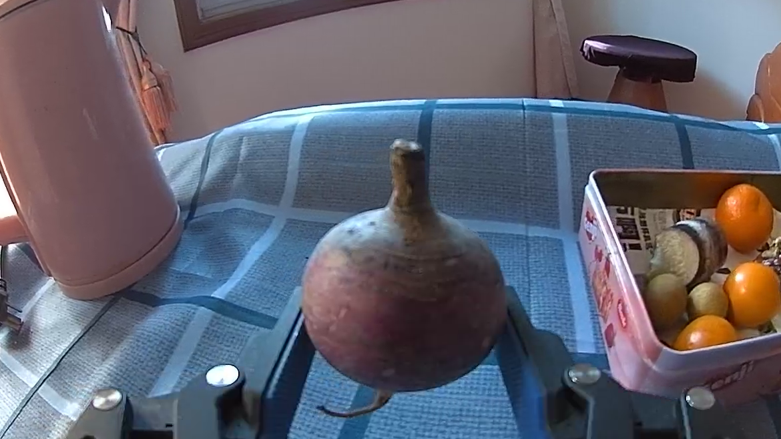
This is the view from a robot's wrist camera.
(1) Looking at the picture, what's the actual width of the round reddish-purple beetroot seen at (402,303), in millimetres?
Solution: 47 mm
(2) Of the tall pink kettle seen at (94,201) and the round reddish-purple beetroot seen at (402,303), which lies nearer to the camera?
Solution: the round reddish-purple beetroot
